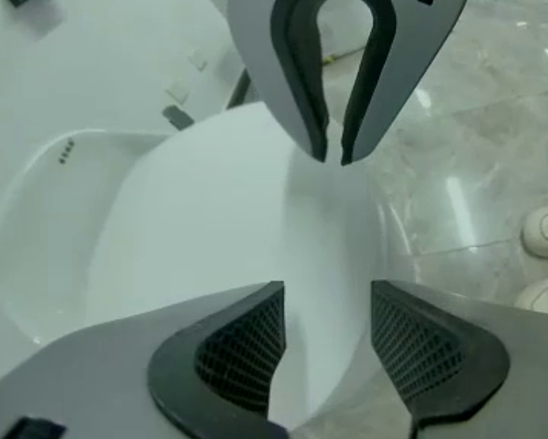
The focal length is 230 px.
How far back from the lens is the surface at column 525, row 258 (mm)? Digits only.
336
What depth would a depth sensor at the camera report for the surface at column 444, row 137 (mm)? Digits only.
519
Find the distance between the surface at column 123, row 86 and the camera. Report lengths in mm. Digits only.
721
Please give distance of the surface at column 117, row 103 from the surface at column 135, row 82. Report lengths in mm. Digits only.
125
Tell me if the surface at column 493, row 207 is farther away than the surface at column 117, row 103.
no
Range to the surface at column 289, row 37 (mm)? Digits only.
84
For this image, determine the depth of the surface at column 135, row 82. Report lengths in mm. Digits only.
757
